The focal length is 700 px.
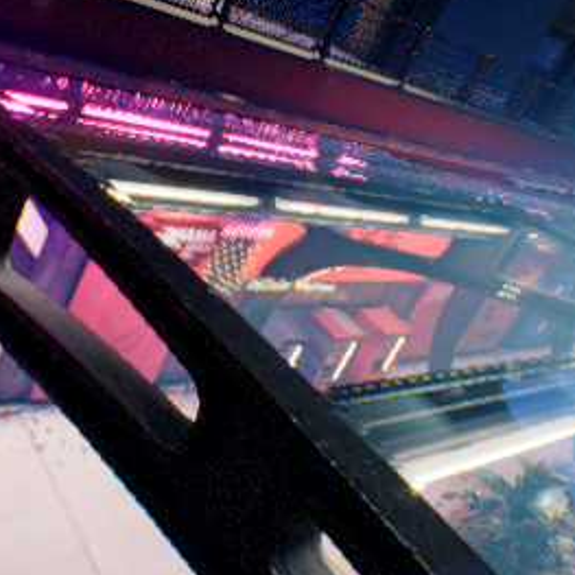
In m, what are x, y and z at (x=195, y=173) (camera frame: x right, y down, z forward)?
(-0.77, -0.95, 5.66)

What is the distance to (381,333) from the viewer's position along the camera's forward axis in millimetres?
16942

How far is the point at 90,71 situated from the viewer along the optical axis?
863 cm

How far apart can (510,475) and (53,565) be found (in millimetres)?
11879

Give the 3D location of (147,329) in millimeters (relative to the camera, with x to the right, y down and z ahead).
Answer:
(-2591, 688, 12813)

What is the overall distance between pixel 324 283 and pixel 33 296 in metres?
12.0

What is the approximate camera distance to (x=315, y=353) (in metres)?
15.8

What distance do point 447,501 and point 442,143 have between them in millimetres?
7534

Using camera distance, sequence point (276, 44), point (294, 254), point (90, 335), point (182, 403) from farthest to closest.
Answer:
point (276, 44), point (182, 403), point (294, 254), point (90, 335)

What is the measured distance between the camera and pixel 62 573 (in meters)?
10.1

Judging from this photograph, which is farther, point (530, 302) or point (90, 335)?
point (530, 302)

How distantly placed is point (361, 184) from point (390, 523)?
5.34 m

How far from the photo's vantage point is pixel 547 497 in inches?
520

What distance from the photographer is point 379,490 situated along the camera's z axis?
2430 mm

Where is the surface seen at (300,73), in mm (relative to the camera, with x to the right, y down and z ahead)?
(205, -3632, 11466)

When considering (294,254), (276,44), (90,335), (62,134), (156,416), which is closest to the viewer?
(156,416)

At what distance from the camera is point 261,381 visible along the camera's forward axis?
2647 mm

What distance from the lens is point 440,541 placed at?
2366 millimetres

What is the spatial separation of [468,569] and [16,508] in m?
9.65

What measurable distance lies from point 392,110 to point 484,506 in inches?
295

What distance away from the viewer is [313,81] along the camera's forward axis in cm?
1180

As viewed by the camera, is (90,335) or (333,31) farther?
(333,31)
